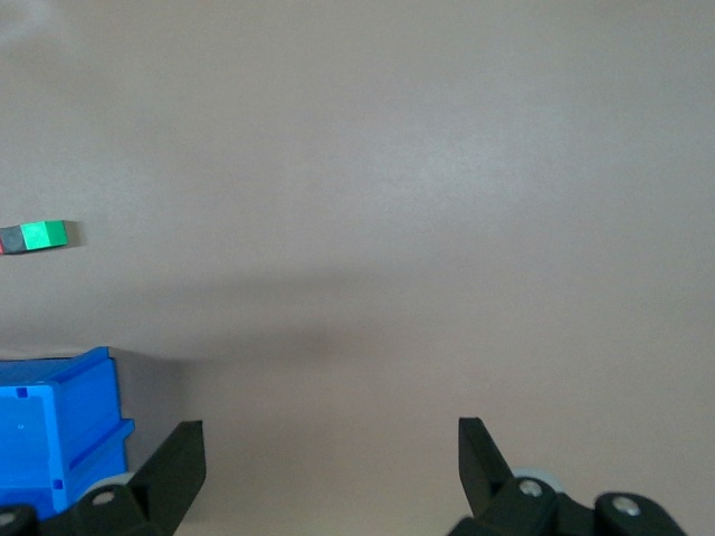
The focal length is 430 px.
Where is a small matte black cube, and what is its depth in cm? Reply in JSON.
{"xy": [11, 235], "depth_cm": 58.8}
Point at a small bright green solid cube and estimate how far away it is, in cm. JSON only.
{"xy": [40, 235], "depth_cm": 58.8}
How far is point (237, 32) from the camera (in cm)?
58.0
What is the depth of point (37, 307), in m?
0.65
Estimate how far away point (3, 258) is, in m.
0.64
